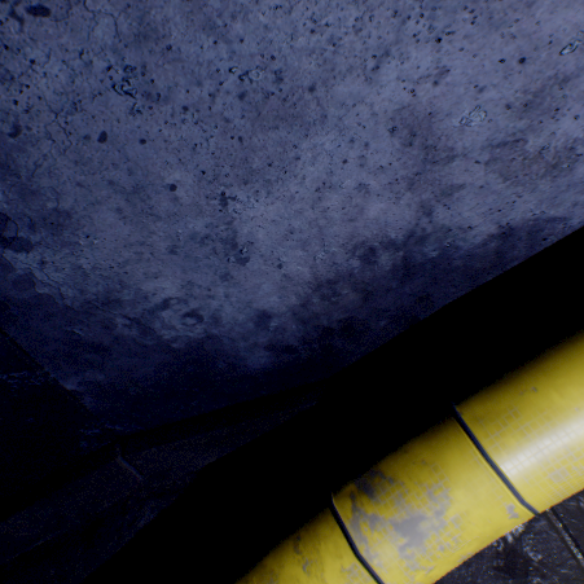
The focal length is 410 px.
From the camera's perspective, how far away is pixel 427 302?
156 centimetres

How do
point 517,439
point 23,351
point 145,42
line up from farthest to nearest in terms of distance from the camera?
point 23,351, point 517,439, point 145,42

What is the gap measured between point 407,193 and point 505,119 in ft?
1.06

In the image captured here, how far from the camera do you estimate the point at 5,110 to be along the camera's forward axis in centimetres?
97

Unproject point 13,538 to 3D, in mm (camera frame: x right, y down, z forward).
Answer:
(-1169, 1027, 1829)

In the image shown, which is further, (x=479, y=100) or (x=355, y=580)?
(x=355, y=580)

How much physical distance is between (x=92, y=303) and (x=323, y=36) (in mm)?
1063

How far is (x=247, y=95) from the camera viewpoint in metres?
1.01

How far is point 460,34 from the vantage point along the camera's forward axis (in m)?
0.96

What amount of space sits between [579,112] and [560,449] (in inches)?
35.8

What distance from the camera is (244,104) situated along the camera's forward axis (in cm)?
102

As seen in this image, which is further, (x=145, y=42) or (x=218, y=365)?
(x=218, y=365)

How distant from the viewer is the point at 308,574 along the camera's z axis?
1.26 m

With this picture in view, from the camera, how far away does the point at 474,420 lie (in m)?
1.21

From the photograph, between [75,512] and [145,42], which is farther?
[75,512]

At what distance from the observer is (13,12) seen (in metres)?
0.84

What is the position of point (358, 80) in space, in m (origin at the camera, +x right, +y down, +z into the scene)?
(0.17, -0.54, 1.01)

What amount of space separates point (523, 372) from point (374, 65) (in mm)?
927

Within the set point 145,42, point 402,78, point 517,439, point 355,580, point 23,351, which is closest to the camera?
point 145,42

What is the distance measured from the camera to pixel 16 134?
1006 millimetres

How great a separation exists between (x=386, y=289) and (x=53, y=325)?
116 cm

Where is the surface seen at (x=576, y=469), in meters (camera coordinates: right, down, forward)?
(0.75, 0.46, 1.10)

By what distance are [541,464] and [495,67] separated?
104cm
